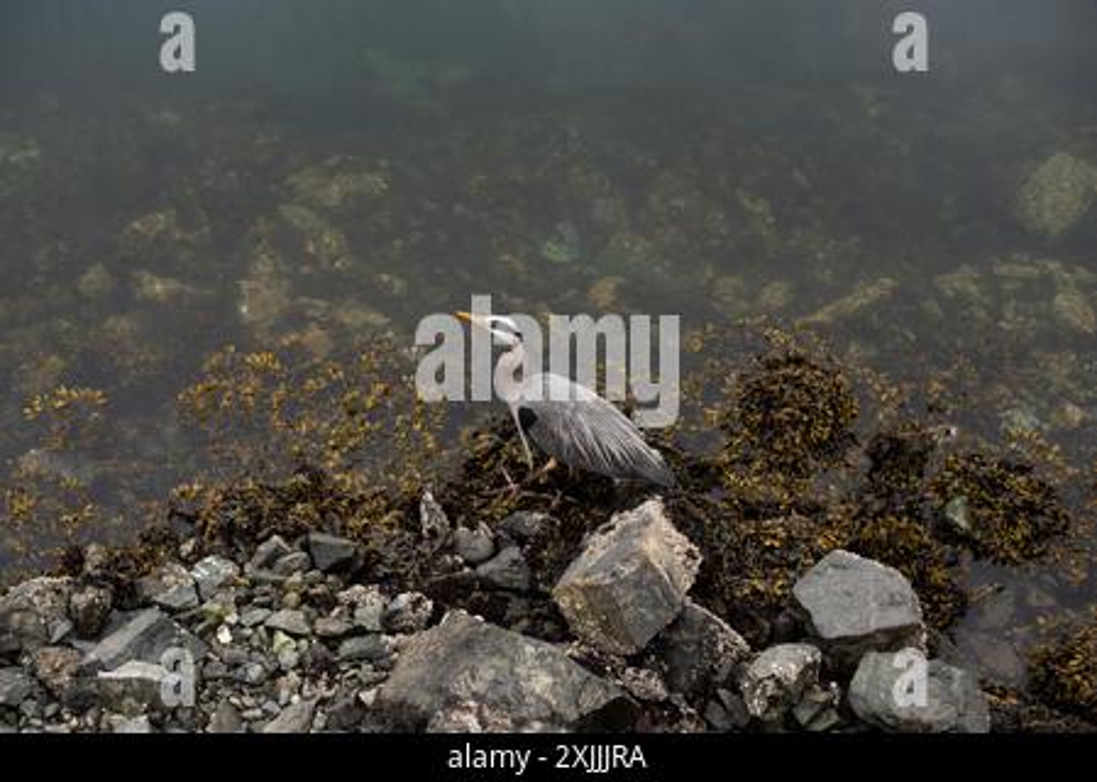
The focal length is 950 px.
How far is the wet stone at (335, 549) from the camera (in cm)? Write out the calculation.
Edge pixels: (308, 551), (359, 551)
Real span ~ 33.4 cm
Span in the image = 359 - 308 = 51 px
Distance = focal length * real span / span in the image = 950 * 33.4 / 51 = 622.2 cm
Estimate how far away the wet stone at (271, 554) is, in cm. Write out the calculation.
Edge pixels: (245, 568), (287, 542)
Real span ~ 32.7 cm
Span in the image = sqrt((287 - 245)**2 + (568 - 542)**2) = 49 px
Distance = focal length * real span / span in the image = 950 * 32.7 / 49 = 634.0 cm
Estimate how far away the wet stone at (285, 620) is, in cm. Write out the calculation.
Edge pixels: (264, 621), (311, 625)
Real span ~ 28.2 cm
Span in the image = sqrt((311 - 264)**2 + (625 - 621)**2) = 47 px
Distance = focal length * real span / span in the image = 950 * 28.2 / 47 = 570.0 cm
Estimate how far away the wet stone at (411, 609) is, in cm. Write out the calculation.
Edge pixels: (382, 612), (433, 612)
Real span ~ 31.2 cm
Span in the image = 433 - 382 = 51 px
Distance = focal length * real span / span in the image = 950 * 31.2 / 51 = 581.2 cm
